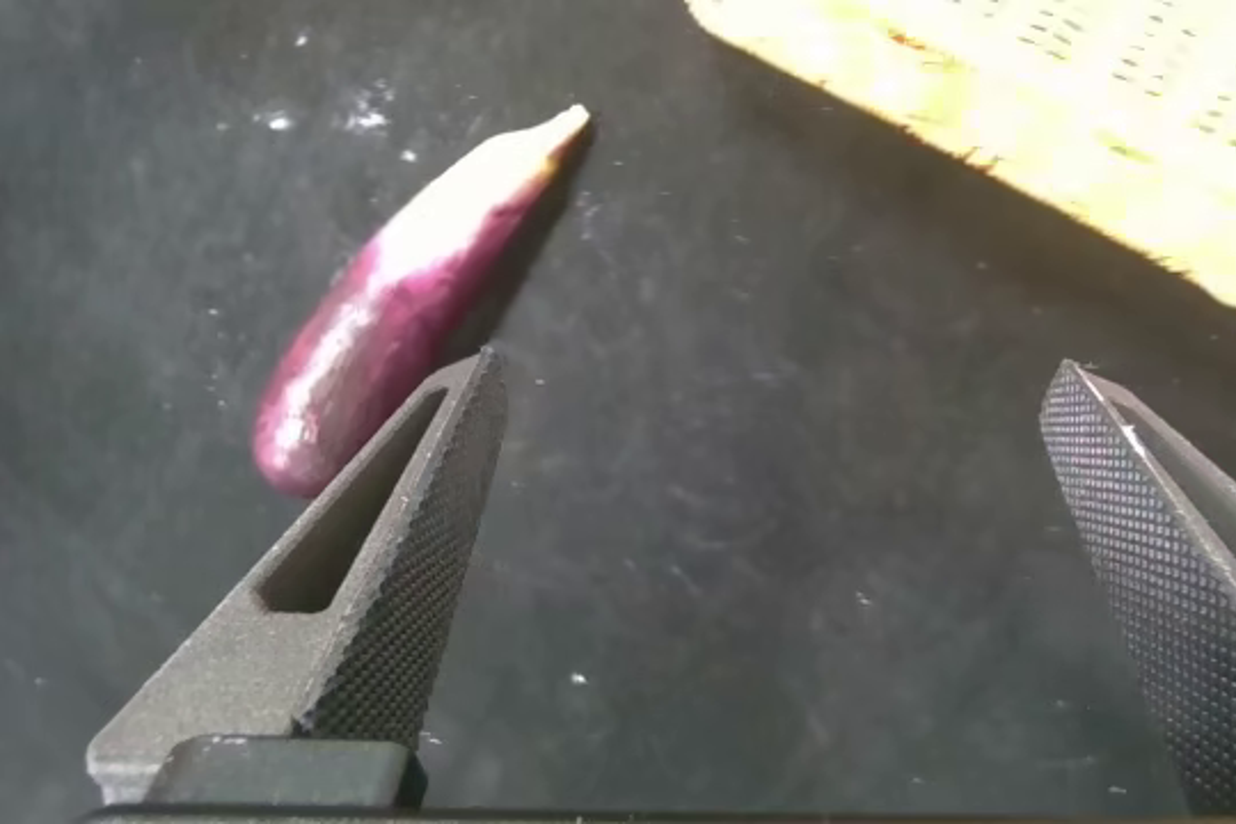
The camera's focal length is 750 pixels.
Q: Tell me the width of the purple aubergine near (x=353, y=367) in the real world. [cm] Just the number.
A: 4.2
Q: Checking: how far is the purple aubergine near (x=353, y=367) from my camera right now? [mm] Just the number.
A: 257
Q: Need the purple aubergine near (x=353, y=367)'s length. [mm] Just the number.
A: 157
